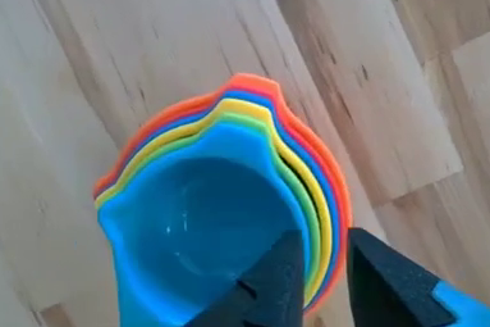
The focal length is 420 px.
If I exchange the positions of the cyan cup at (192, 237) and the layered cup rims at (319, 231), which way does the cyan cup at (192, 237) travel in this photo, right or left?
Right
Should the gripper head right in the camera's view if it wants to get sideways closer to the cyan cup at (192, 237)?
No
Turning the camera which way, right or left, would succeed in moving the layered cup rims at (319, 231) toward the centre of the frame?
Right
